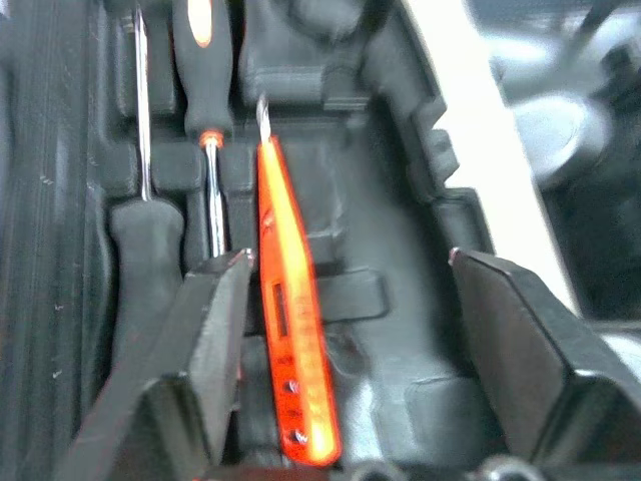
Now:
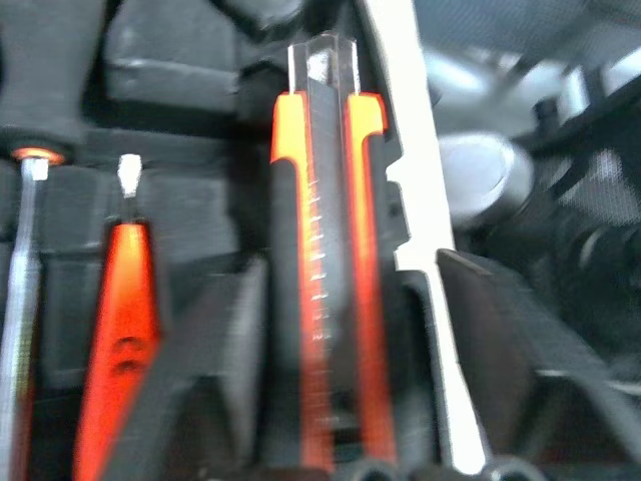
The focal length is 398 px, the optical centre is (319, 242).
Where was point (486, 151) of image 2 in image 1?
[558, 113]
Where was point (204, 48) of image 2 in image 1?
[297, 60]
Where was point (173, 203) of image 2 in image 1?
[294, 159]
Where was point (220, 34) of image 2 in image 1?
[306, 48]
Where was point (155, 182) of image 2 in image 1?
[281, 148]
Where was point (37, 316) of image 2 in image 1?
[226, 231]
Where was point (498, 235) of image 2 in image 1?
[579, 190]
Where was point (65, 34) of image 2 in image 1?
[216, 68]
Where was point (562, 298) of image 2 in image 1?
out of view
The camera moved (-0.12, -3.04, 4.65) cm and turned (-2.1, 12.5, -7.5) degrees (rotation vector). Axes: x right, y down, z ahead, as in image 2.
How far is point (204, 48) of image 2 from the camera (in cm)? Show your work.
Same point in image 1: (297, 60)
Lens distortion: small
Corrected for the turn = (297, 60) rotated by (2.1, -12.5, 7.5) degrees = (233, 29)
Shift in x = 233 - 204 = 29 px
Pixels from centre = 233 - 319 = -86 px
Depth = (focal length * move right - pixels from centre * move ahead) / shift = (398 * (-0.12) - (-86) * 4.65) / 29 = (-47.76 - (-399.9)) / 29 = 352.14 / 29 = 12.1 cm
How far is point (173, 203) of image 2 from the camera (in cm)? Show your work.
Same point in image 1: (294, 159)
Lens distortion: small
Corrected for the turn = (294, 159) rotated by (2.1, -12.5, 7.5) degrees = (217, 132)
Shift in y = 132 - 203 = -71 px
Pixels from centre = 132 - 242 = -110 px
Depth = (focal length * move down - pixels from centre * move ahead) / shift = (398 * (-3.04) - (-110) * 4.65) / (-71) = (-1209.92 - (-511.5)) / (-71) = -698.42 / (-71) = 9.8 cm
